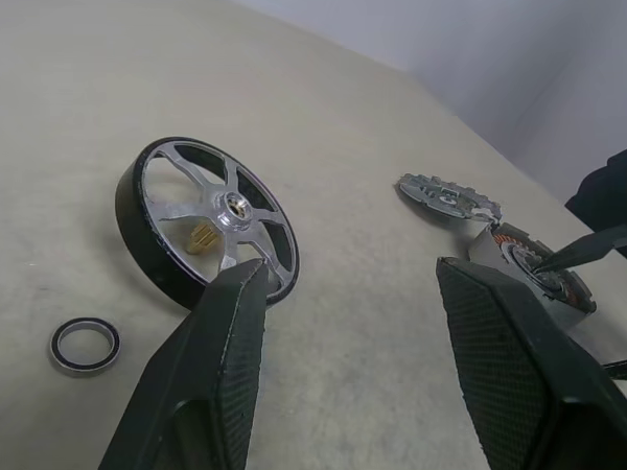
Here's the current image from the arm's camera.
Of the two, the spot at pixel (389, 59) and the rotor located at (208, 219), the one nearest the camera is the rotor located at (208, 219).
The estimated depth of the spot at pixel (348, 453) from the camera is 14.6 cm.
The range from the camera to the spot at pixel (48, 428) is 10.9 cm.
From the spot at pixel (163, 300) to the rotor located at (208, 219) it is 3.6 cm.
The distance of the spot at pixel (348, 453) from the spot at pixel (253, 390) is about 8.3 cm.
The photo places the spot at pixel (163, 300) at a depth of 15.8 cm.
Looking at the spot at pixel (386, 215) and the spot at pixel (487, 443), the one further back is the spot at pixel (386, 215).
From the lens, the spot at pixel (253, 390) is about 8.2 cm away.
